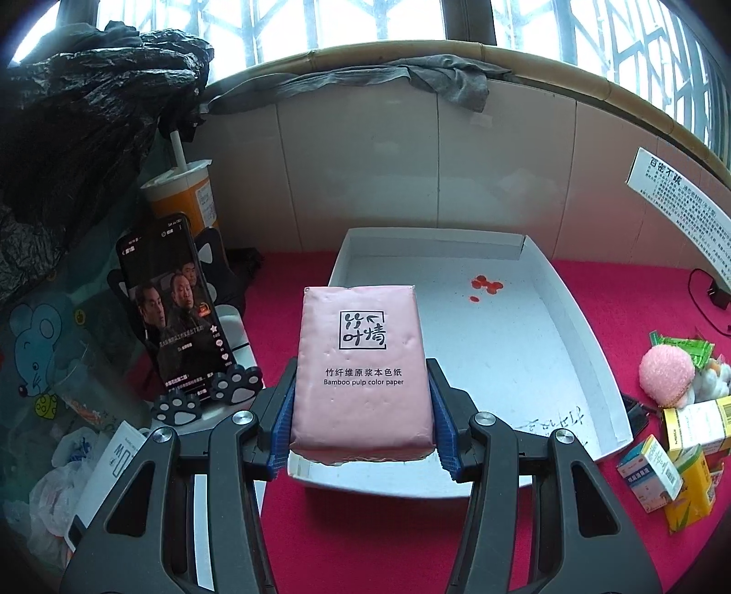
Let me know the depth of the pink tissue pack at <361, 384>. Give it in inches. Digits only.
Answer: 3.7
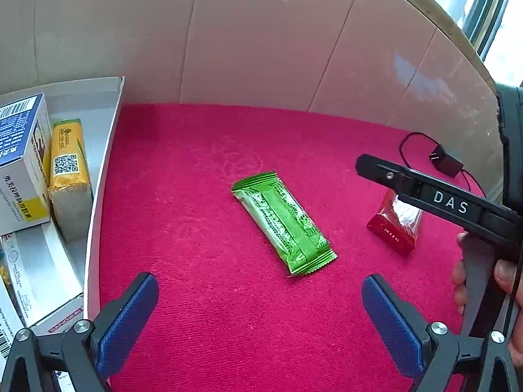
Let me know the depth of the green snack packet at <299, 243>. Give it in inches. Digits only.
Answer: 7.1
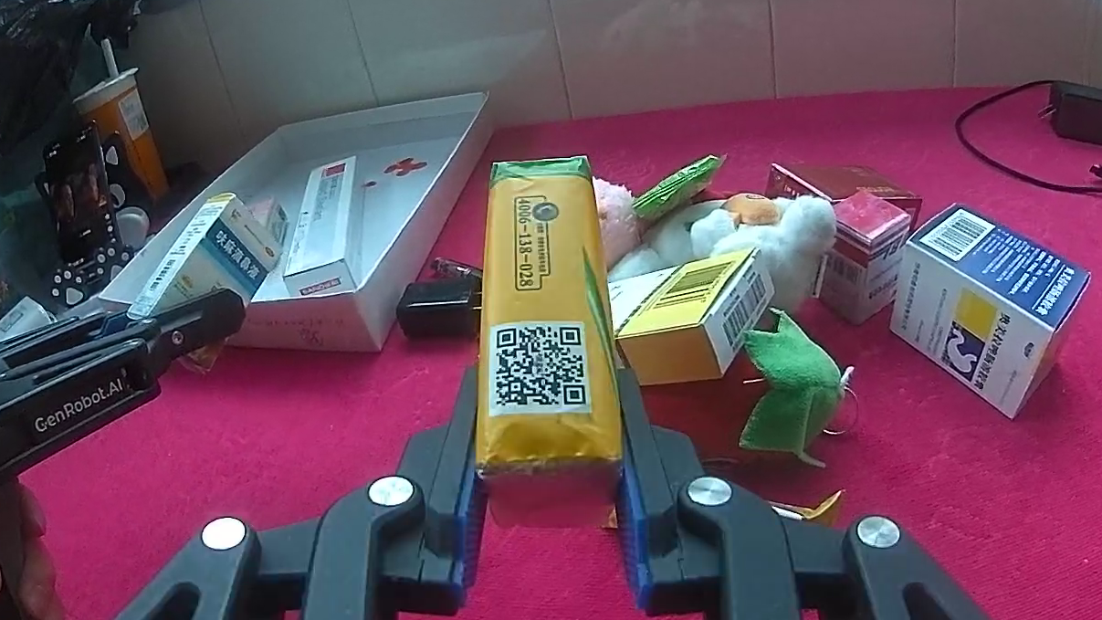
Let me know the depth of the yellow packet at <548, 428>. Give it in inches. Digits only.
Answer: 3.5
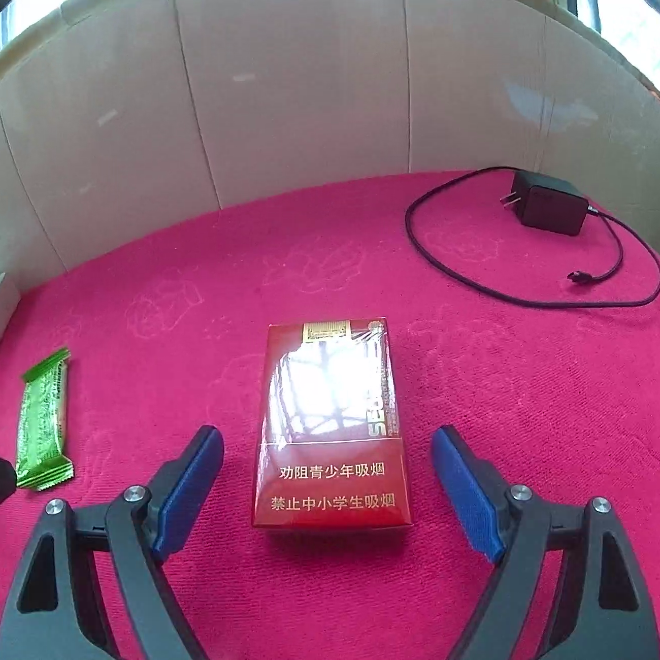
Let me know the depth of the glossy cellophane-wrapped red pack at <332, 468>. Give it in inches. Digits only.
Answer: 3.6
